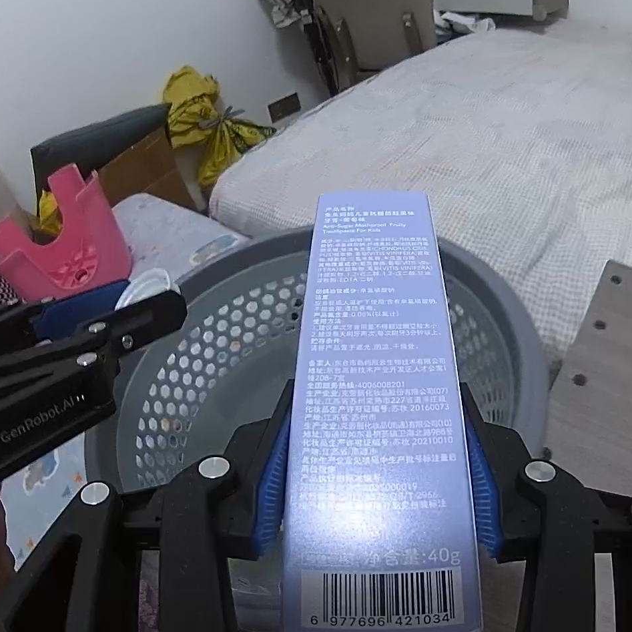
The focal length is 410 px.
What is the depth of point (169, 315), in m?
0.154
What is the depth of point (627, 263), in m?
0.373
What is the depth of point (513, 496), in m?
0.073
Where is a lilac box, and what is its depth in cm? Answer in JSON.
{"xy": [378, 502], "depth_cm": 8.2}
